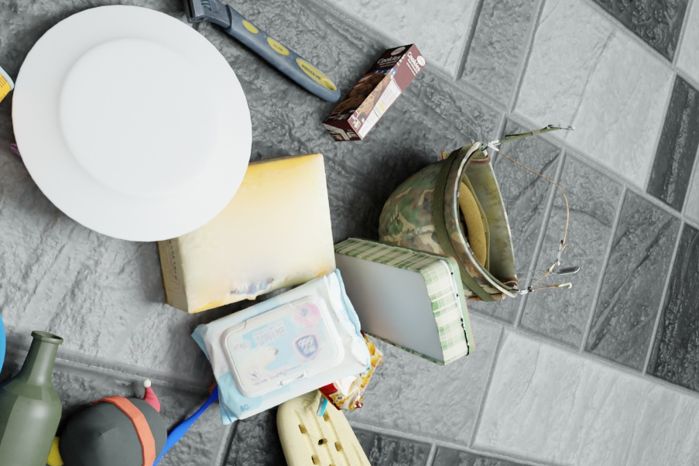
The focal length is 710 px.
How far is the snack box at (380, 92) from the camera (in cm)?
88.2
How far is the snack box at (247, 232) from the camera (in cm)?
79.0
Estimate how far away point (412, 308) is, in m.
0.798
